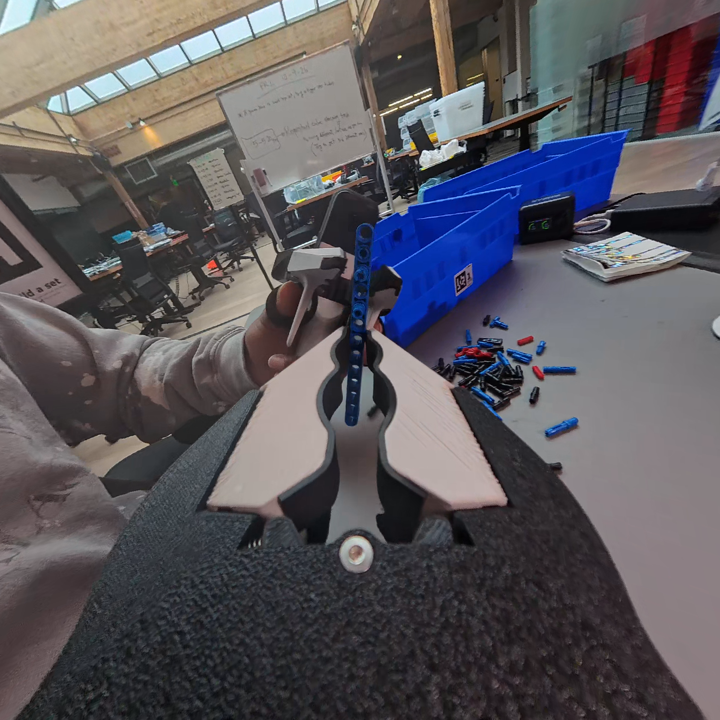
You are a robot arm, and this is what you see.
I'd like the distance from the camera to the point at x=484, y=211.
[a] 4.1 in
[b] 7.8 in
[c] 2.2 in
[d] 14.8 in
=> [d] 14.8 in
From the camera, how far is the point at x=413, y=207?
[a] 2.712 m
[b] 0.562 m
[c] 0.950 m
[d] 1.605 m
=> [b] 0.562 m
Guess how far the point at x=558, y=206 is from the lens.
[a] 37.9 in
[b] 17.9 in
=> [b] 17.9 in
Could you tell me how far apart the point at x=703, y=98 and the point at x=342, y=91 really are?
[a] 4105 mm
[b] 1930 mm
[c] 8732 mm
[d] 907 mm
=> [a] 4105 mm
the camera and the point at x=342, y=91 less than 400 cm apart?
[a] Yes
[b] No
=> [a] Yes
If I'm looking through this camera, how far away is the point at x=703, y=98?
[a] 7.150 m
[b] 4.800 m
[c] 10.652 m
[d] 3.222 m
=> [d] 3.222 m
